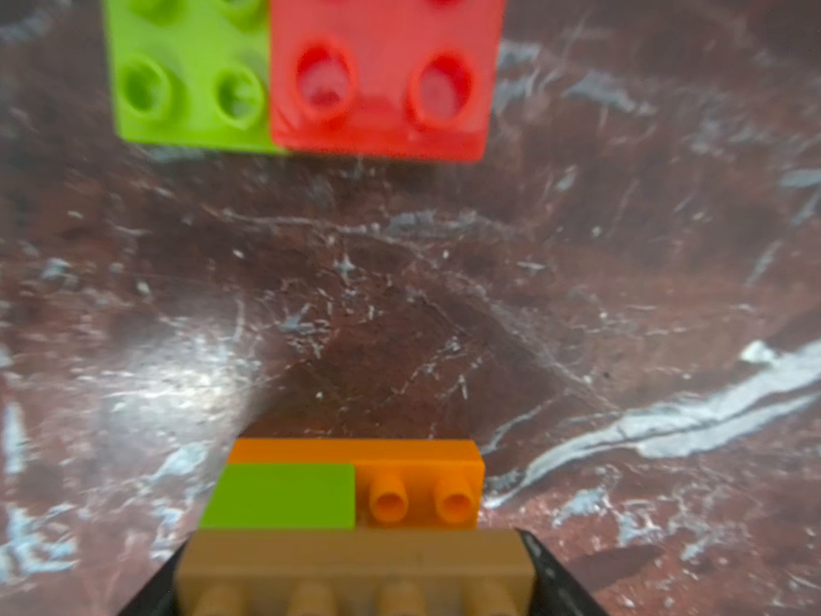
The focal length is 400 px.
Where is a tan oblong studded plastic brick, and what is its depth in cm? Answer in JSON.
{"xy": [436, 592], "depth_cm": 6.9}
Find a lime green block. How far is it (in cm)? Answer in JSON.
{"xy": [266, 496], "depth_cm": 8.8}
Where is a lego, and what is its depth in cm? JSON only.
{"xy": [385, 41], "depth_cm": 5.5}
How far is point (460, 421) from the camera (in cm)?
10.6
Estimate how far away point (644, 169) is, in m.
0.088
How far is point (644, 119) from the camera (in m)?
0.085
